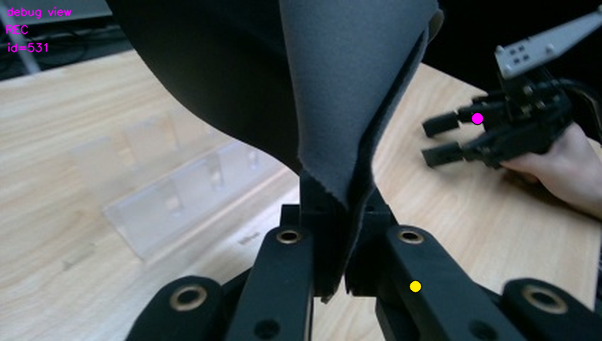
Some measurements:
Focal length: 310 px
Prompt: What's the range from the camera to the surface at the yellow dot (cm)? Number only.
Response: 6.1

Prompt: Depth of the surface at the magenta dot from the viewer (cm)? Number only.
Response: 40.3

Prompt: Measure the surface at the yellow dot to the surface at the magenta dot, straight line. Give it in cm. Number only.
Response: 41.2

